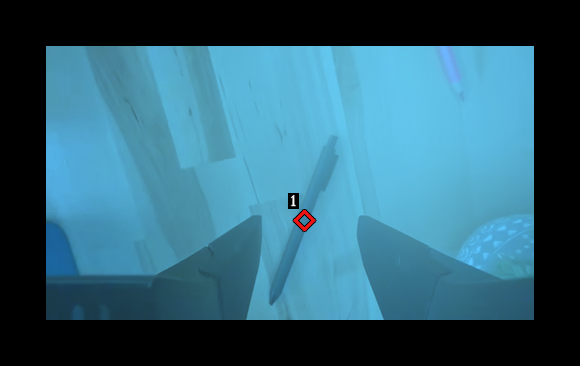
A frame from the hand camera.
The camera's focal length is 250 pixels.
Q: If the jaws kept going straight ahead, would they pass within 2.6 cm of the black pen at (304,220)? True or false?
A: false
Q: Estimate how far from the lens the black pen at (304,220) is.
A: around 19.5 cm
